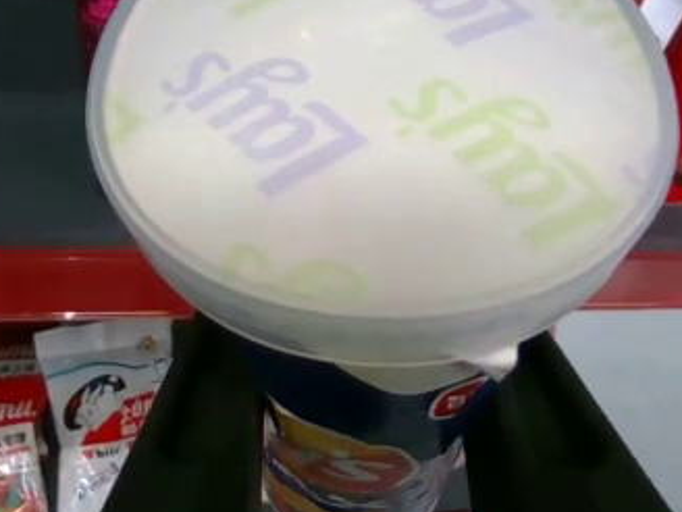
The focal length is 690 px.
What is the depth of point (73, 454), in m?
0.69
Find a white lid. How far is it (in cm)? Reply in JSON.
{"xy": [381, 125], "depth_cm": 7.1}
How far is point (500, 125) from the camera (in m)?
0.07
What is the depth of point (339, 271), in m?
0.07
